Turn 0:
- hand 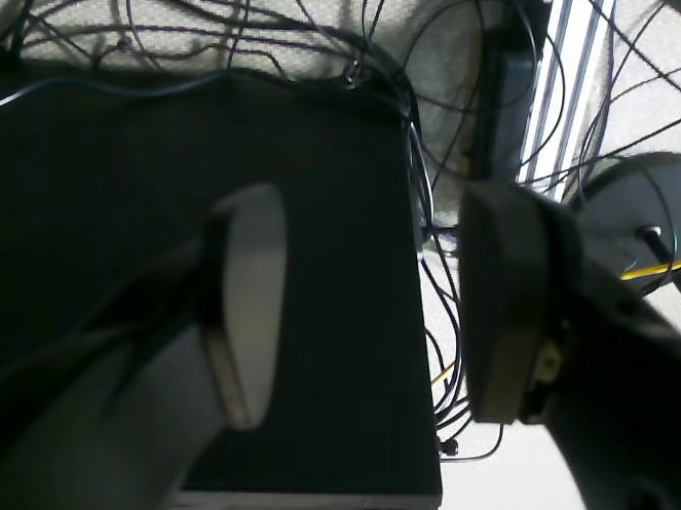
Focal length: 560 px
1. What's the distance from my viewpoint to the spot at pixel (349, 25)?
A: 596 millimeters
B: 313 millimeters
A
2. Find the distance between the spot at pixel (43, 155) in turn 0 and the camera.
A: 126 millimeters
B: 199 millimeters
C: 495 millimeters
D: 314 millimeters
C
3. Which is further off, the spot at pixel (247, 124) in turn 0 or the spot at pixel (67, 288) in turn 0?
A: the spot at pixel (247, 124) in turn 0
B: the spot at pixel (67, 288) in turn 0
A
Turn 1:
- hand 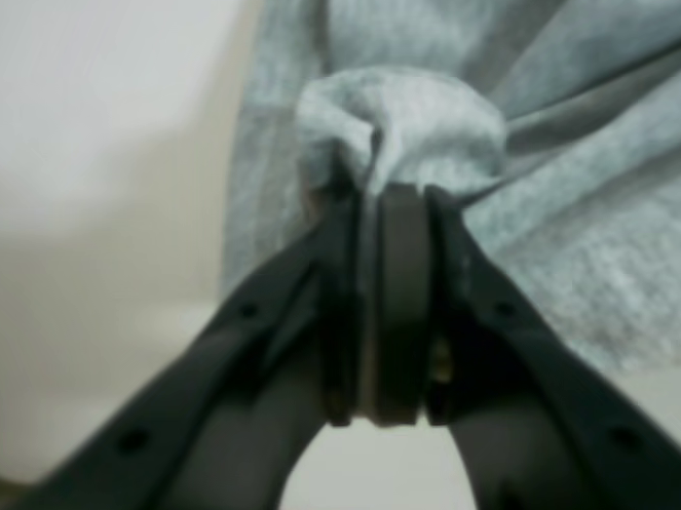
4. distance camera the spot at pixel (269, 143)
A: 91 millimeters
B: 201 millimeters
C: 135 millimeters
B
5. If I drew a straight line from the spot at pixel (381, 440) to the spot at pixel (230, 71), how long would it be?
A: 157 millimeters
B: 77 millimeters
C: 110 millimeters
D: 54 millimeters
A
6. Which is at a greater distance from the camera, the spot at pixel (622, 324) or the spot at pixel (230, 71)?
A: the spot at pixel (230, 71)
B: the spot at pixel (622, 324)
A
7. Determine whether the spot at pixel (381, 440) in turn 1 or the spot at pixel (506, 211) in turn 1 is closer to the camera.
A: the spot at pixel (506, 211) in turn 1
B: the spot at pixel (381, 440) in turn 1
A
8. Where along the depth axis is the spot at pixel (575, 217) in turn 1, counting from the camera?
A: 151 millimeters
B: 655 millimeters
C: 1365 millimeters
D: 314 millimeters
A
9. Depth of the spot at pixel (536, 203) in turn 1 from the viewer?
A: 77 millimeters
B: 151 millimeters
B
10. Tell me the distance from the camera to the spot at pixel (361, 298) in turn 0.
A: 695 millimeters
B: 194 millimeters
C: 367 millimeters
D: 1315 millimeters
C
